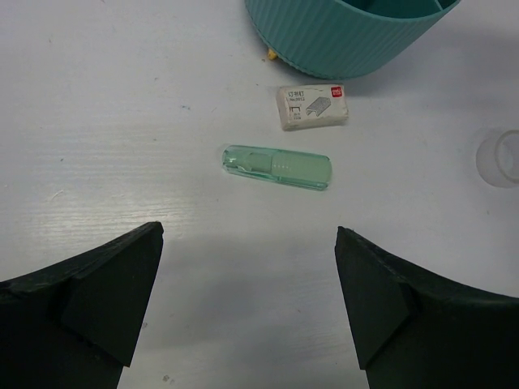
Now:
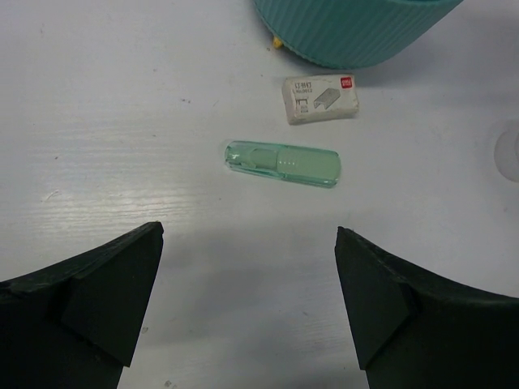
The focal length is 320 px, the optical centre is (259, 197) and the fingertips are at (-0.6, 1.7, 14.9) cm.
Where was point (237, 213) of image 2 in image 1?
[234, 214]
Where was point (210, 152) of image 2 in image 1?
[208, 156]
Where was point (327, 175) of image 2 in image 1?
[319, 178]
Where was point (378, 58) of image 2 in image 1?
[366, 69]
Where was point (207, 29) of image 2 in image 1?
[206, 41]
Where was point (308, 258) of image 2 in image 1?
[304, 261]
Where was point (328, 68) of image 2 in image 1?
[320, 78]
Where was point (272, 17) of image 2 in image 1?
[268, 30]
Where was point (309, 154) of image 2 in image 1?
[302, 158]
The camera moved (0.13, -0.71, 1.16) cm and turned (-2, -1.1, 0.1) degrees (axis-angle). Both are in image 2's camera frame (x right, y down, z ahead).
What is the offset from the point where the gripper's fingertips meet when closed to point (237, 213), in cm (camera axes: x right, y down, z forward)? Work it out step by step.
In image 1: (234, 214)
Lens distortion: small
Corrected for the turn = (234, 214) rotated by (2, 1.1, -0.1) degrees = (240, 203)
Shift in y = 203 - 213 = -10 px
Pixels from centre = 203 - 197 = 6 px
Depth = (focal length * move down - pixels from centre * move ahead) / shift = (320 * (-0.71) - 6 * 1.16) / (-10) = (-227.2 - 6.96) / (-10) = -234.16 / (-10) = 23.4 cm
Right of the camera = (x - centre x) * depth / focal length = (237 - 259) * 23.4 / 320 = -1.6 cm
Down from the camera = (y - centre y) * depth / focal length = (213 - 197) * 23.4 / 320 = 1.2 cm
From the fingertips = (right, down, depth) - fingertips = (-1.6, 1.2, 23.4) - (-0.6, 1.7, 14.9) = (-1.0, -0.5, 8.5) cm
Between the fingers? no
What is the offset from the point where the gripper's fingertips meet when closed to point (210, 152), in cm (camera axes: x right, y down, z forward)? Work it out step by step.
In image 1: (208, 156)
Lens distortion: small
Corrected for the turn = (208, 156) rotated by (2, 1.1, -0.1) degrees = (214, 145)
Shift in y = 145 - 152 = -7 px, too small to triangulate
Depth by eye ~ 22.9 cm
Right of the camera = (x - centre x) * depth / focal length = (210 - 259) * 22.9 / 320 = -3.5 cm
Down from the camera = (y - centre y) * depth / focal length = (152 - 197) * 22.9 / 320 = -3.2 cm
From the fingertips = (right, down, depth) - fingertips = (-3.5, -3.2, 22.9) - (-0.6, 1.7, 14.9) = (-2.9, -4.9, 8.0) cm
Between the fingers? no
